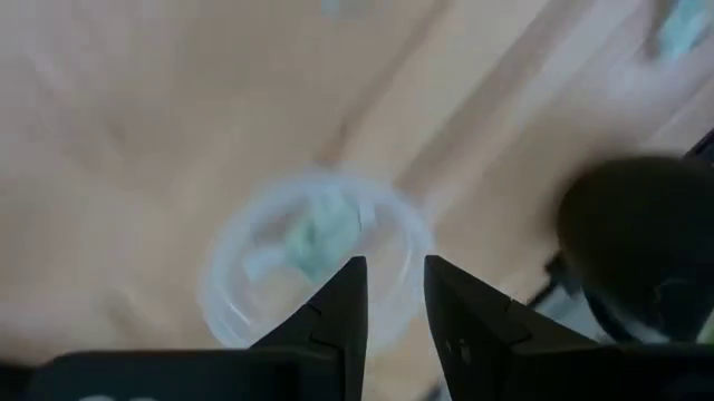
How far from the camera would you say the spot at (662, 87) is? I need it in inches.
9.9
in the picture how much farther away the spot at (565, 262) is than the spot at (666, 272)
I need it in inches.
5.2
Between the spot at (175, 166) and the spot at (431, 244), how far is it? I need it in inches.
6.8
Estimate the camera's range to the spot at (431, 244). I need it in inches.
10.4
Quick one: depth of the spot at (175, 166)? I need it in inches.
7.2
